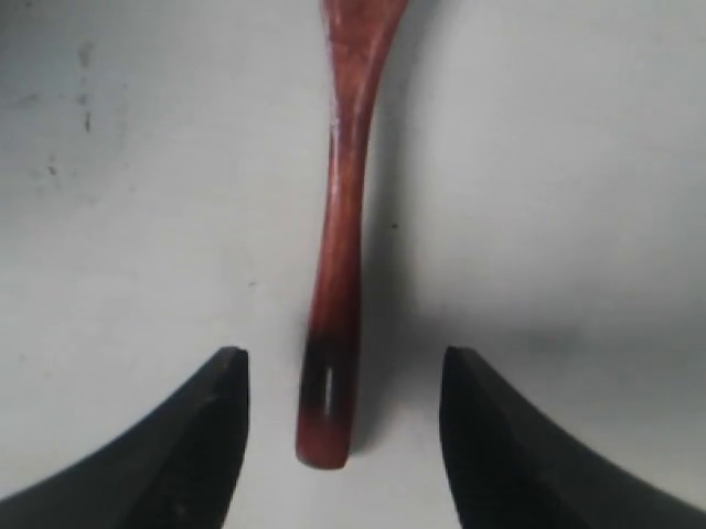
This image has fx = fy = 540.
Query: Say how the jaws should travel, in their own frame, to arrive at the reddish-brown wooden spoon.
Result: right by 0.1 in, then up by 2.9 in, then forward by 0.4 in
